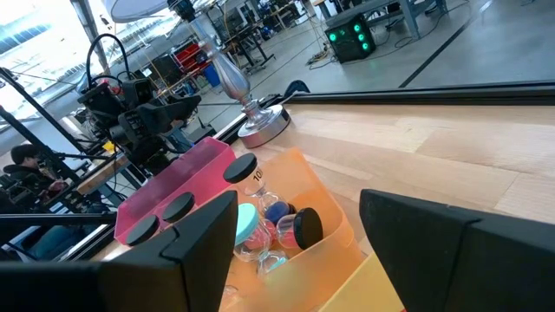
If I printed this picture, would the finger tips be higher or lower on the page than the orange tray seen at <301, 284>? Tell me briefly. In the picture, the finger tips appear higher than the orange tray seen at <301, 284>.
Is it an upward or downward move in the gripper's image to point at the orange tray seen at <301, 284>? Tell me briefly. Down, in its own frame.
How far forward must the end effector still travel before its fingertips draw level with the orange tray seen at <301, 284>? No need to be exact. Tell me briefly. Looks like 9 cm.
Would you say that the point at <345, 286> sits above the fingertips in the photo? No.
